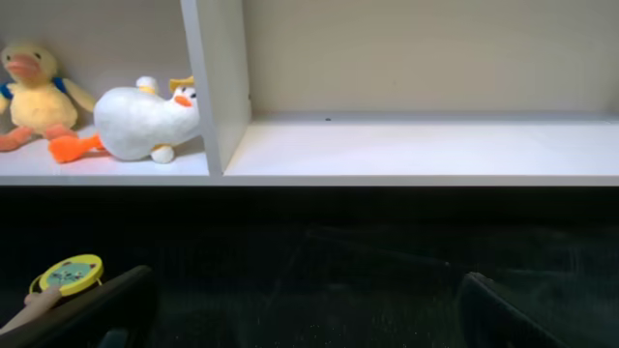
How far is it from the fingertips to the small yellow rattle drum near x=75, y=274? Tell me briefly. Something like 0.296 m.
